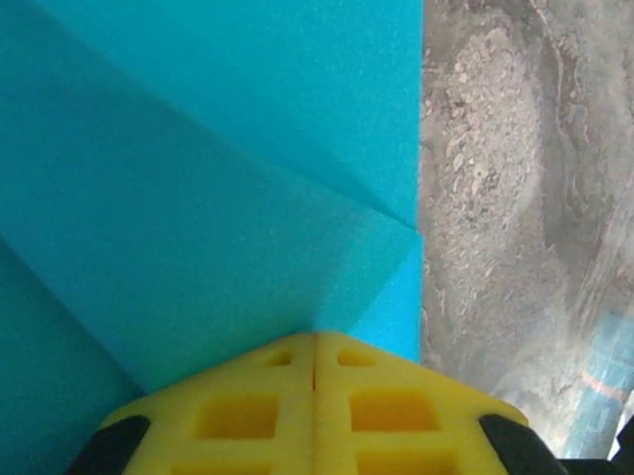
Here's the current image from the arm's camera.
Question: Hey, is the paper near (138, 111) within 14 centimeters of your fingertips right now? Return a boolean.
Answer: true

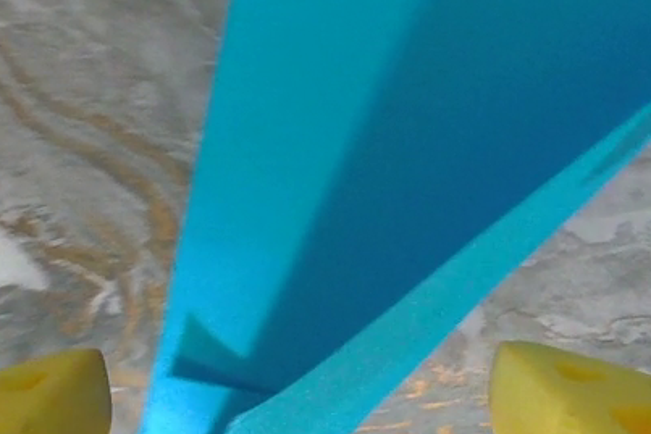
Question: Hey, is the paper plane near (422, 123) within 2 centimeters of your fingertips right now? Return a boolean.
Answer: false

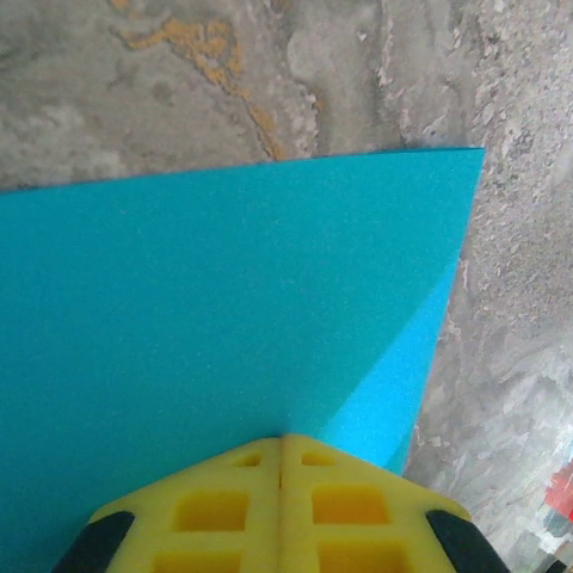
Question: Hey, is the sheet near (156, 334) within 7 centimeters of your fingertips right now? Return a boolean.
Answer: true

